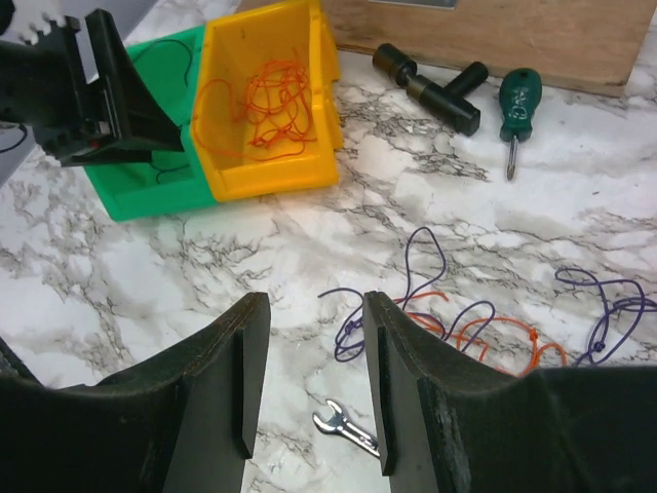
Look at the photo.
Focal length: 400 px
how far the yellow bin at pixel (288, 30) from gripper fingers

Approx. 13.7 inches.

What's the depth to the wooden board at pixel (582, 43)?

Approx. 13.9 inches.

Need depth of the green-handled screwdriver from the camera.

Approx. 13.1 inches.

